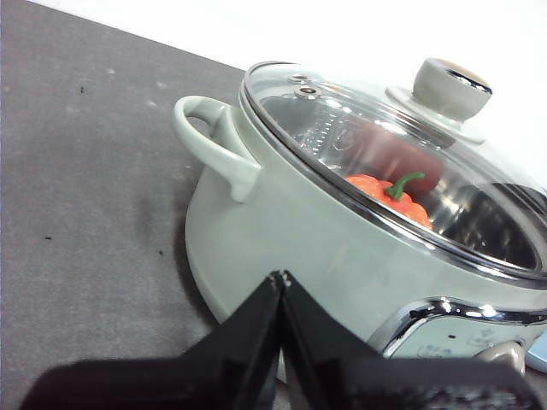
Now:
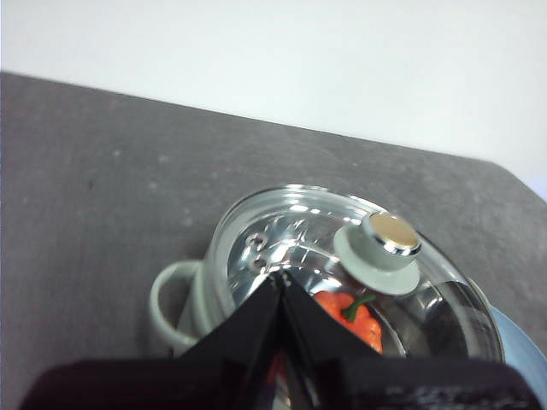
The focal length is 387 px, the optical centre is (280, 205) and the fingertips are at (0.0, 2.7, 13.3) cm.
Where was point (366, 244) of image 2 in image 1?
[438, 78]
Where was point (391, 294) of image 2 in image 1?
[459, 135]
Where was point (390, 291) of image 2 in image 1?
[458, 132]
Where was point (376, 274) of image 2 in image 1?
[442, 120]
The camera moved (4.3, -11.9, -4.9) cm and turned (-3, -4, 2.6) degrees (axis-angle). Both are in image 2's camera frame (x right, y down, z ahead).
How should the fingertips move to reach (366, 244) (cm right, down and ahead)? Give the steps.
Same point in image 1: (438, 78)
Lens distortion: small
Corrected for the turn = (438, 78) rotated by (3, 4, -2.6) degrees = (467, 43)
Disparity in y = 43 - 244 = -201 px
Pixels from centre = 43 - 205 = -162 px
Depth = (focal length * move down - pixels from centre * move ahead) / disparity = (387 * (-11.9) - (-162) * (-4.9)) / (-201) = (-4605.3 - 793.8) / (-201) = -5399.1 / (-201) = 26.9 cm
Right of the camera = (x - centre x) * depth / focal length = (366 - 280) * 26.9 / 387 = 6.0 cm
Down from the camera = (y - centre y) * depth / focal length = (244 - 205) * 26.9 / 387 = 2.7 cm
From the fingertips = (right, down, depth) - fingertips = (6.0, 2.7, 26.9) - (0.0, 2.7, 13.3) = (6.0, 0.0, 13.6) cm
If I closed now, would that point be between the fingertips? no
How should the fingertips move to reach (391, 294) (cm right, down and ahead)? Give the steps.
Same point in image 1: (459, 135)
Lens distortion: small
Corrected for the turn = (459, 135) rotated by (3, 4, -2.6) degrees = (491, 102)
Disparity in y = 102 - 294 = -192 px
Pixels from centre = 102 - 205 = -103 px
Depth = (focal length * move down - pixels from centre * move ahead) / disparity = (387 * (-11.9) - (-103) * (-4.9)) / (-192) = (-4605.3 - 504.7) / (-192) = -5110 / (-192) = 26.6 cm
Right of the camera = (x - centre x) * depth / focal length = (391 - 280) * 26.6 / 387 = 7.6 cm
Down from the camera = (y - centre y) * depth / focal length = (294 - 205) * 26.6 / 387 = 6.1 cm
From the fingertips = (right, down, depth) - fingertips = (7.6, 6.1, 26.6) - (0.0, 2.7, 13.3) = (7.6, 3.4, 13.3) cm
If I closed now, would that point be between the fingertips? no
